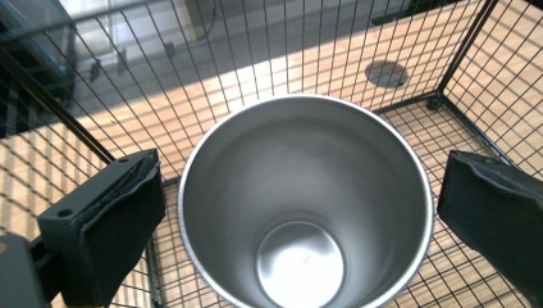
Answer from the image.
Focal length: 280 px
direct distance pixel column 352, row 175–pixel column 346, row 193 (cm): 1.1
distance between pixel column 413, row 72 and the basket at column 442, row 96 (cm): 5.6
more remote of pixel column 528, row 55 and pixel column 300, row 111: pixel column 528, row 55
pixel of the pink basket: Not found.
